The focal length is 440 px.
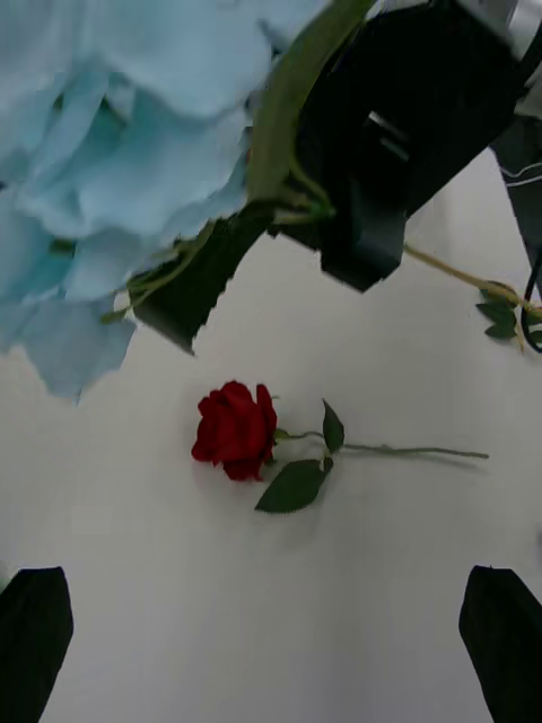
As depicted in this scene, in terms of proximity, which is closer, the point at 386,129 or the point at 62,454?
the point at 386,129

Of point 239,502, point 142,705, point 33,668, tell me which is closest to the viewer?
point 33,668

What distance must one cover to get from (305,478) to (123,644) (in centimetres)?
19.9

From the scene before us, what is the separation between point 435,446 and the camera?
484 millimetres

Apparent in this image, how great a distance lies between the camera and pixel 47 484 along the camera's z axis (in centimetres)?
39.6

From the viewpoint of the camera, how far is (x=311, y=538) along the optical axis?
404mm

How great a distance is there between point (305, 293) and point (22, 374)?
0.35 metres

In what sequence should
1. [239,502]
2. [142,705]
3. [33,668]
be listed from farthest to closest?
[239,502] → [142,705] → [33,668]

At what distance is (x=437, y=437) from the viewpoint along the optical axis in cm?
49.2

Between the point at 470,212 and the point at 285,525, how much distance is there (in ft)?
2.21

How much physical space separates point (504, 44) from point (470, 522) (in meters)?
0.41

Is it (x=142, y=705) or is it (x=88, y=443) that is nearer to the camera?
(x=142, y=705)

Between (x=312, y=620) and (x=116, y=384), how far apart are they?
0.29 m

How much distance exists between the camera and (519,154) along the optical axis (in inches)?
108.76

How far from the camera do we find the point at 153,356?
1.635 ft

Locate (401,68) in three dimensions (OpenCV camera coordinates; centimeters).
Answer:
(4.7, -10.3, 15.4)

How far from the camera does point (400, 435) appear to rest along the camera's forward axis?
1.596 ft

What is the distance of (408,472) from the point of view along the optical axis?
0.46 meters

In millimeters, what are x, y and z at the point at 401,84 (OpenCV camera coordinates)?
(48, -100, 158)

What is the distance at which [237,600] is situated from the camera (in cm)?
36.4

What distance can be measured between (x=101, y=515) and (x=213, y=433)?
0.12 m

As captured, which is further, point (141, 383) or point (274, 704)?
point (141, 383)

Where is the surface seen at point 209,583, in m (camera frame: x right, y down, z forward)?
(-0.049, 0.186, 0.369)
